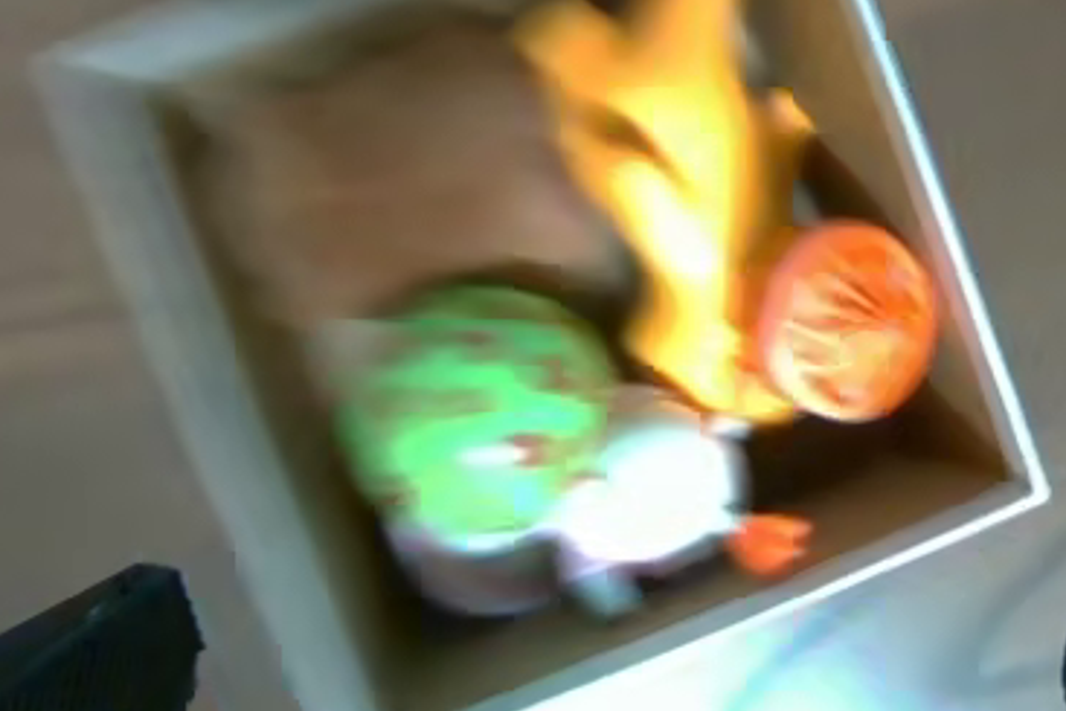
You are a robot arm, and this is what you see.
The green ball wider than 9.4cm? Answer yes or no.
no
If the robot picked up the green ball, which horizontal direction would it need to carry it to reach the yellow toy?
right
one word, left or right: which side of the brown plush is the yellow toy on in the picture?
right
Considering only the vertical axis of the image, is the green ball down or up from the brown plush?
down
